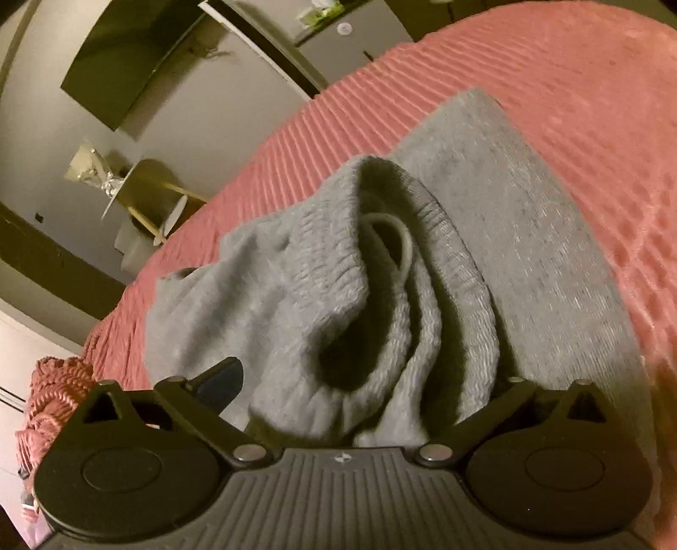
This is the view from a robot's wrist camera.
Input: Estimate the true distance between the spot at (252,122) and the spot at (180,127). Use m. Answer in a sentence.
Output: A straight line from the spot at (252,122) to the spot at (180,127) would be 0.48 m long.
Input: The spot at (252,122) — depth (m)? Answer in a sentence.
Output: The camera is separated from the spot at (252,122) by 1.67 m.
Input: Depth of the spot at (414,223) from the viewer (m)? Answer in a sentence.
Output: The distance from the camera to the spot at (414,223) is 0.13 m.
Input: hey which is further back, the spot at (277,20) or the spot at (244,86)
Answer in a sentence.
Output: Of the two, the spot at (277,20) and the spot at (244,86), the farther is the spot at (244,86).
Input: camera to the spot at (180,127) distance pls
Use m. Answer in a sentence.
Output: The distance between the camera and the spot at (180,127) comes out to 1.61 m.
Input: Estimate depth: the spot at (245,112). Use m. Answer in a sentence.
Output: The spot at (245,112) appears at a camera distance of 1.61 m.
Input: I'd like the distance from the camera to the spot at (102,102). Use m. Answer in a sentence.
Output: The distance between the camera and the spot at (102,102) comes out to 1.23 m.
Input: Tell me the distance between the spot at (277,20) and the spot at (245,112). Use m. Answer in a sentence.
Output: The distance of the spot at (277,20) from the spot at (245,112) is about 0.64 m.
